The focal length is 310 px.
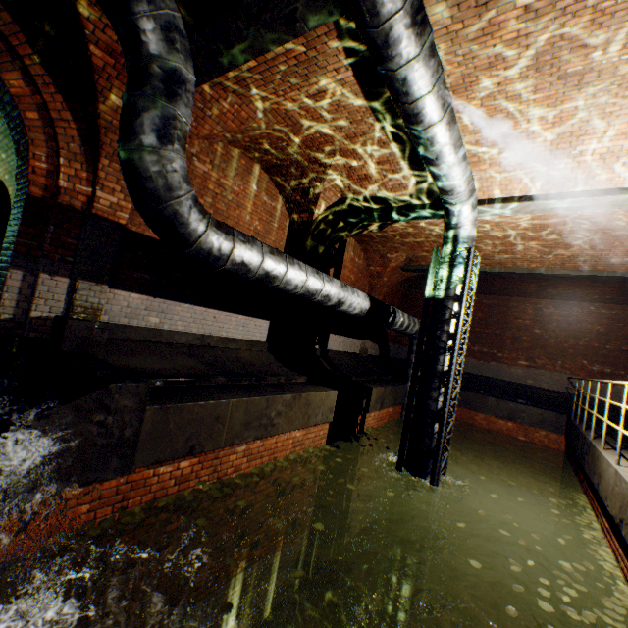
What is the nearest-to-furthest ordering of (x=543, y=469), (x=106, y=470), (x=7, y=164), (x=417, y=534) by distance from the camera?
(x=106, y=470), (x=417, y=534), (x=7, y=164), (x=543, y=469)

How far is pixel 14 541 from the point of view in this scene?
2742 mm

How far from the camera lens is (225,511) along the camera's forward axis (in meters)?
3.86

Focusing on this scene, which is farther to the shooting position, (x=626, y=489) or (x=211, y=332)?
(x=211, y=332)

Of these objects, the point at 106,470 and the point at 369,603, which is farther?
the point at 369,603

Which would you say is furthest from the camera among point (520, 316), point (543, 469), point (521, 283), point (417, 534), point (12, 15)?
point (520, 316)

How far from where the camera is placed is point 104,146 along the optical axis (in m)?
4.55

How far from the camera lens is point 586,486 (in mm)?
6805

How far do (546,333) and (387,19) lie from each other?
14.5 metres

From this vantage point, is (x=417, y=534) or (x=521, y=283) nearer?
(x=417, y=534)

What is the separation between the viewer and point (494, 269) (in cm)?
1050

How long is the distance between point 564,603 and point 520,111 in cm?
1035

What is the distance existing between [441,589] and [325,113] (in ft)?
38.9

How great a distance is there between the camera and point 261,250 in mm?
4141

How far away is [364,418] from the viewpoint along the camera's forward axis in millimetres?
8531

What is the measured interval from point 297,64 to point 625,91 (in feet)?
13.4

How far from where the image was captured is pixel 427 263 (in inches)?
458

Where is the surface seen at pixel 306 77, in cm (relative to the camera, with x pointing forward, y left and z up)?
(433, 10, 327)

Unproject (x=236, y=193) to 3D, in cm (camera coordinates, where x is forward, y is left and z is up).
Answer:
(697, 171, 267)

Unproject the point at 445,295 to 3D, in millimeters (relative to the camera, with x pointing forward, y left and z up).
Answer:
(6223, -2615, 360)

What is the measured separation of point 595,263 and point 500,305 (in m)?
5.89

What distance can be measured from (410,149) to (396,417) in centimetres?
831

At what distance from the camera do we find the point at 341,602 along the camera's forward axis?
7.07 m
